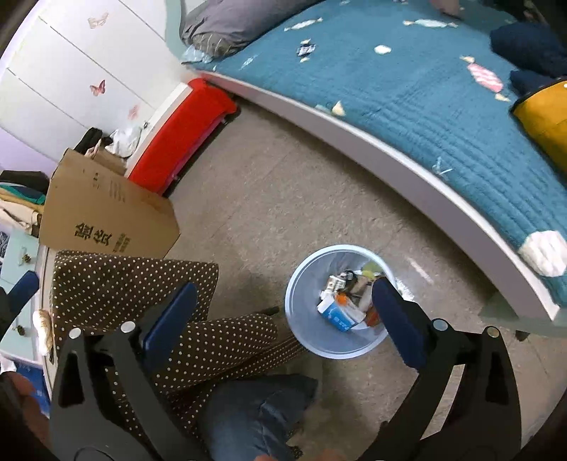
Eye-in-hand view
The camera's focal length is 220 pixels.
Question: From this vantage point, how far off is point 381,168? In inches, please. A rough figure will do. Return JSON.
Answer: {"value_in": 16}

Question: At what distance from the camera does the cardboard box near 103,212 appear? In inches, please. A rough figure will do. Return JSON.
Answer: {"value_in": 32}

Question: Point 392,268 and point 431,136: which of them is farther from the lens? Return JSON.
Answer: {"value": "point 392,268"}

